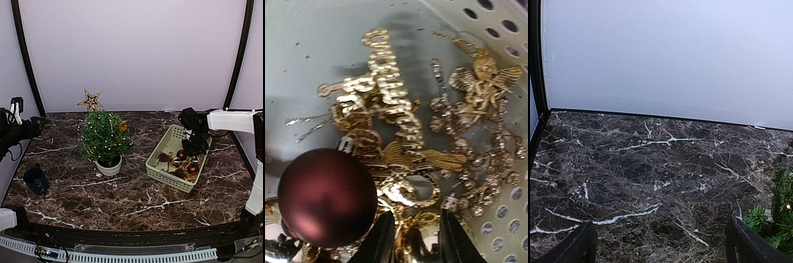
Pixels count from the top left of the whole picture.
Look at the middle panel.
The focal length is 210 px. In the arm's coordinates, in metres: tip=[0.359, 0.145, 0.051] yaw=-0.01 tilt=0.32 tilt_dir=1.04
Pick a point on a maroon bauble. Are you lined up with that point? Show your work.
Maroon bauble: at (327, 198)
Spot straight below the gripper: (410, 197)
Error right in the picture ≈ -0.036 m
Error up in the picture ≈ 0.022 m
Picture right, in the arm's axes = (cos(yaw), sin(yaw)) = (cos(-0.01), sin(-0.01)) = (1.000, -0.010)
Picture up, in the arm's axes = (-sin(yaw), cos(yaw)) = (0.010, 1.000)
Move = error right × picture right + error up × picture up = -0.036 × (1.000, -0.010) + 0.022 × (0.010, 1.000) = (-0.036, 0.022) m
Goal = tip + move = (0.359, 0.145) + (-0.036, 0.022) = (0.323, 0.167) m
Distance to move = √((-0.036)² + 0.022²) = 0.042 m
Lined up (within 0.02 m)? 0.042 ≥ 0.02, so no
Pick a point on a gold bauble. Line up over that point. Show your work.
Gold bauble: at (416, 238)
Spot straight below the gripper: (410, 197)
Error right in the picture ≈ 0.001 m
Error up in the picture ≈ -0.015 m
Picture right, in the arm's axes = (cos(yaw), sin(yaw)) = (cos(-0.01), sin(-0.01)) = (1.000, -0.010)
Picture up, in the arm's axes = (-sin(yaw), cos(yaw)) = (0.010, 1.000)
Move = error right × picture right + error up × picture up = 0.001 × (1.000, -0.010) + (-0.015) × (0.010, 1.000) = (0.001, -0.015) m
Goal = tip + move = (0.359, 0.145) + (0.001, -0.015) = (0.360, 0.130) m
Distance to move = √(0.001² + (-0.015)²) = 0.015 m
Lined up to begin with (within 0.02 m)? 0.015 < 0.02, so yes
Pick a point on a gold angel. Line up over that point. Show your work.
Gold angel: at (481, 85)
Spot straight below the gripper: (410, 197)
Error right in the picture ≈ 0.041 m
Error up in the picture ≈ 0.062 m
Picture right, in the arm's axes = (cos(yaw), sin(yaw)) = (cos(-0.01), sin(-0.01)) = (1.000, -0.010)
Picture up, in the arm's axes = (-sin(yaw), cos(yaw)) = (0.010, 1.000)
Move = error right × picture right + error up × picture up = 0.041 × (1.000, -0.010) + 0.062 × (0.010, 1.000) = (0.042, 0.062) m
Goal = tip + move = (0.359, 0.145) + (0.042, 0.062) = (0.401, 0.207) m
Distance to move = √(0.042² + 0.062²) = 0.075 m
Lined up to begin with (within 0.02 m)? 0.075 ≥ 0.02, so no
